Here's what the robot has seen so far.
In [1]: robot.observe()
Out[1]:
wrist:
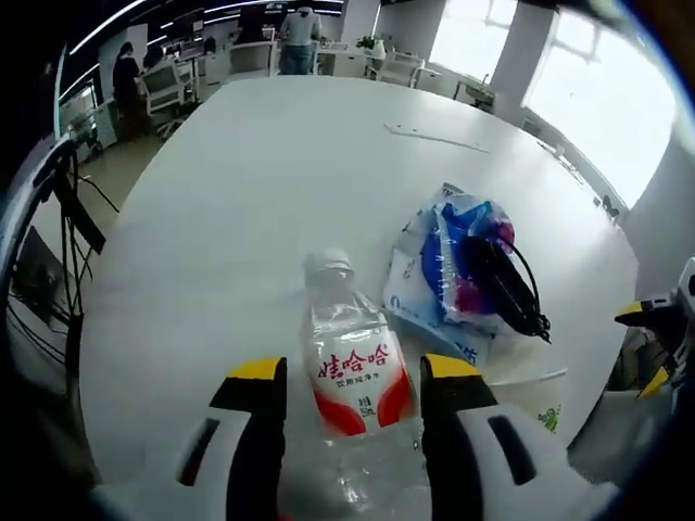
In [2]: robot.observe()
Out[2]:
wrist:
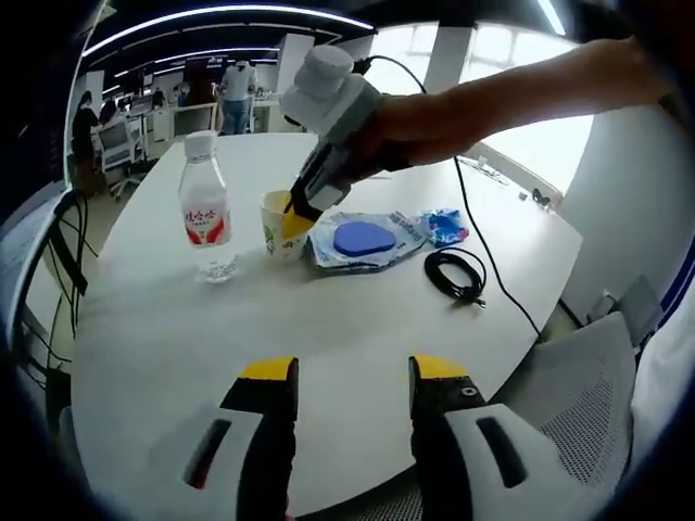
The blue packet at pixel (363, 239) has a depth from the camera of 35.7 centimeters.
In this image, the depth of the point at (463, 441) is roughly 4.5 centimeters.
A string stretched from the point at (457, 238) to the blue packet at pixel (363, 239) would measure 22.4 centimeters.
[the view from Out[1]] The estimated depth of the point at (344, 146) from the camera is 31.7 centimeters.
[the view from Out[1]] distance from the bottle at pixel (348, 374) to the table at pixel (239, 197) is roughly 21.5 centimeters
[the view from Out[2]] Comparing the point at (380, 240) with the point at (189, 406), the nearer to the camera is the point at (189, 406).
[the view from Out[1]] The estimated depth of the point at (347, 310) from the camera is 11.8 centimeters.
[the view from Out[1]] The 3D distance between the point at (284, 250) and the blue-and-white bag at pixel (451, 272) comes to 14.5 centimeters.
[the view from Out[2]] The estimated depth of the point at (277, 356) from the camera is 19.9 centimeters.
